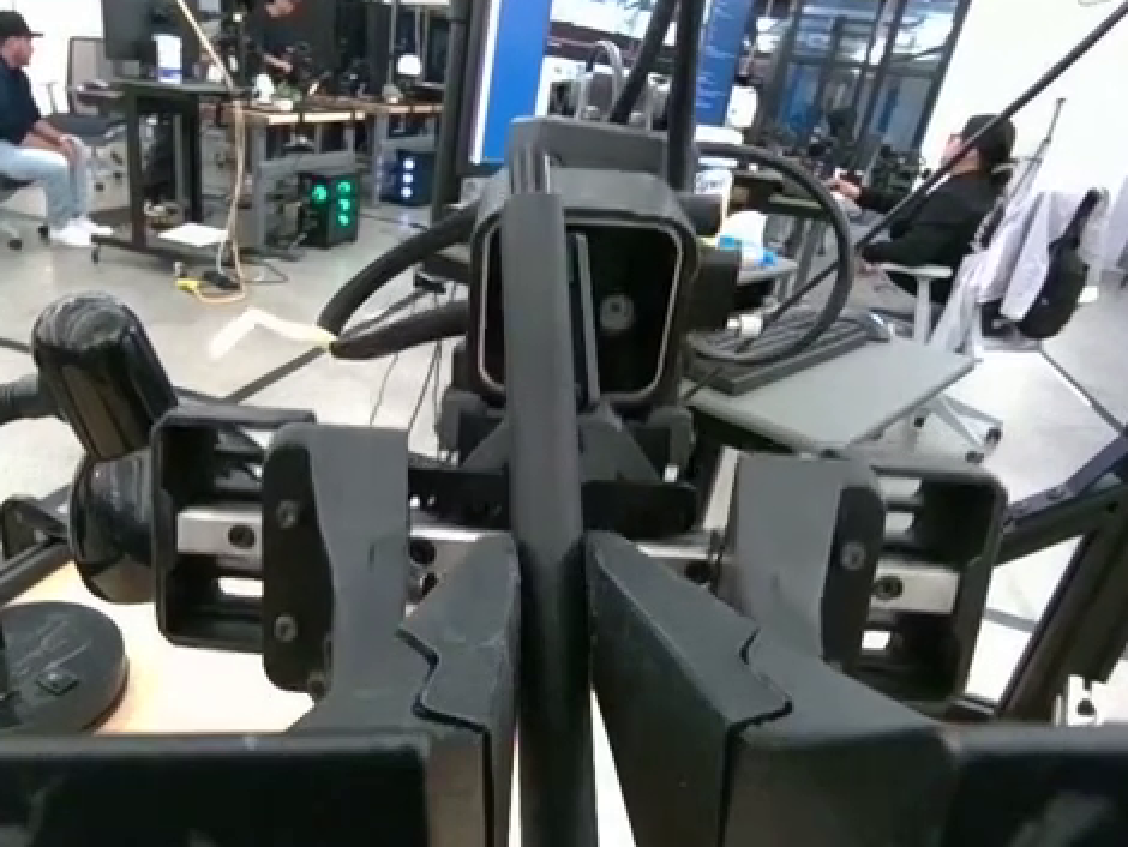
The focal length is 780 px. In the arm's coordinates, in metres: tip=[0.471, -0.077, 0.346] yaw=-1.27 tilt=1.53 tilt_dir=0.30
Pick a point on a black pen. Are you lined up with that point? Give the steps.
Black pen: at (536, 464)
Going straight down, the gripper lands at: (543, 558)
Offset right in the picture ≈ -0.004 m
Offset up in the picture ≈ 0.002 m
Picture right, in the arm's axes = (cos(yaw), sin(yaw)) = (cos(-1.27), sin(-1.27)) = (0.296, -0.955)
Picture up, in the arm's axes = (-sin(yaw), cos(yaw)) = (0.955, 0.296)
Move = offset right × picture right + offset up × picture up = -0.004 × (0.296, -0.955) + 0.002 × (0.955, 0.296) = (0.001, 0.004) m
New position = tip + move = (0.471, -0.077) + (0.001, 0.004) = (0.472, -0.073) m
Length of the move = √(0.001² + 0.004²) = 0.004 m
Lined up (within 0.02 m)? 0.004 < 0.02, so yes
